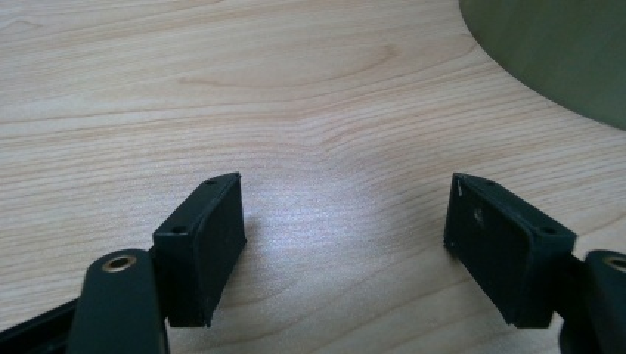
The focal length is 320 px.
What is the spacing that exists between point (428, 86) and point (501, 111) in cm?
3.1

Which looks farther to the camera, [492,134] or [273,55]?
[273,55]

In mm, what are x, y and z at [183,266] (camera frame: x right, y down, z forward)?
(-26, 18, 65)

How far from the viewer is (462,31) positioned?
0.519 feet

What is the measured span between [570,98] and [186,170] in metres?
0.156

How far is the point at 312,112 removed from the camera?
5.22 inches

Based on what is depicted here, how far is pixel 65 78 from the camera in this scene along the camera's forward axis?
141 millimetres

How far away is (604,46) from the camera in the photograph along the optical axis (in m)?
0.112

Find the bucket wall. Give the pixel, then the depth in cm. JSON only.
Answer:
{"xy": [561, 50], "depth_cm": 12.3}

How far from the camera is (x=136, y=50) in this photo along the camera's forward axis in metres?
0.150

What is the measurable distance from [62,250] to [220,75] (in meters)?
0.089

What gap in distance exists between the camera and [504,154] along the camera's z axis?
12.3 centimetres

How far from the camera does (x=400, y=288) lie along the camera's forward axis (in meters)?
0.099

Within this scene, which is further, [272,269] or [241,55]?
[241,55]

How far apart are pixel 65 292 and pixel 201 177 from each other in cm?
5.4

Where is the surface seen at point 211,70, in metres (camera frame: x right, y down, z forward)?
(-0.046, -0.049, 0.144)

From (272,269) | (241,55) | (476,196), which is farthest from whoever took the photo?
(241,55)

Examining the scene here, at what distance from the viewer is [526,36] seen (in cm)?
13.1
